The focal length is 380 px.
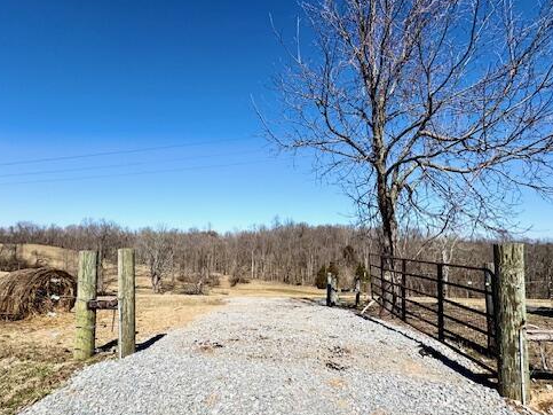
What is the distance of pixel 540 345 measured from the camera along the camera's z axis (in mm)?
5028

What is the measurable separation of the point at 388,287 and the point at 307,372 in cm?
585

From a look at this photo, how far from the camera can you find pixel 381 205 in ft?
31.9

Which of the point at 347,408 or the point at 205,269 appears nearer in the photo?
the point at 347,408

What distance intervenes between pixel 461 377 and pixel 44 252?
158 feet

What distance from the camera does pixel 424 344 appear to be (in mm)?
6365

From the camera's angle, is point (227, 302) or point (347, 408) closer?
point (347, 408)

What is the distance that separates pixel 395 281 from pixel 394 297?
17.8 inches

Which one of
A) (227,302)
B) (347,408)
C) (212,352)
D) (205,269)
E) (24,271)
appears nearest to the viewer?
(347,408)

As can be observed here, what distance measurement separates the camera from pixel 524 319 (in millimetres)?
4504

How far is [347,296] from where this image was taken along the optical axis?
1758 cm

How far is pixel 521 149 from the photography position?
7718 millimetres

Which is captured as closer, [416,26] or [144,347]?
[144,347]

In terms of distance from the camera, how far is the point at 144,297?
15210 millimetres

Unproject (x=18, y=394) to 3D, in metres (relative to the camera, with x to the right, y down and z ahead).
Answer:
(-3.12, 2.27, 4.46)

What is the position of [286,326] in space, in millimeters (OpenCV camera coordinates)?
(207, 2452, 7782)

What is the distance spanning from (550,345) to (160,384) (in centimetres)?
666

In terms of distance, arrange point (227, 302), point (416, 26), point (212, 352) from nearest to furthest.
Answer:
1. point (212, 352)
2. point (416, 26)
3. point (227, 302)

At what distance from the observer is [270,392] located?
4225 mm

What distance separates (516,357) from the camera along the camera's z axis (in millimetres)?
4390

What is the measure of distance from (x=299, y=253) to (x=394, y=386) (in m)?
50.8

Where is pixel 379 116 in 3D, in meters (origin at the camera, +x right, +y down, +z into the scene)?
(2.57, -2.26, 9.55)

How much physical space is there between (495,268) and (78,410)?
198 inches
